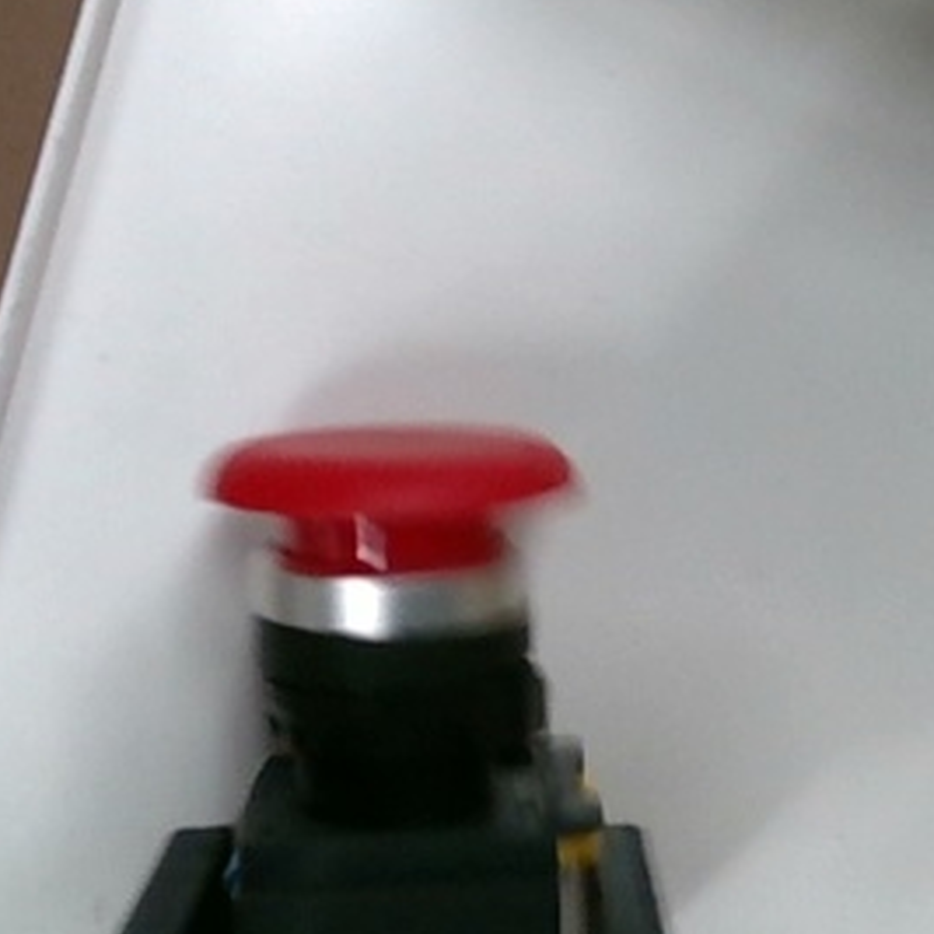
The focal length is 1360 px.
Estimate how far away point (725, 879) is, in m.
0.175
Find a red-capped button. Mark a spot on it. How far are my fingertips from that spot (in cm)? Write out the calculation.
Where the fingertips would meet: pixel (404, 897), depth ≈ 16.4 cm
Red-capped button: pixel (372, 501), depth ≈ 13.4 cm
Forward = object depth - fingertip depth = 13.4 - 16.4 = -3.0 cm
Right of the fingertips ≈ -0.1 cm
Down from the fingertips ≈ -5.0 cm
Straight-line distance = sqrt(forward^2 + right^2 + down^2) = sqrt((-3.0)^2 + (-0.1)^2 + (-5.0)^2) = 5.8 cm
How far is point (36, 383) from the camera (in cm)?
14.9
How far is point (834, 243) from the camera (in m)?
0.168
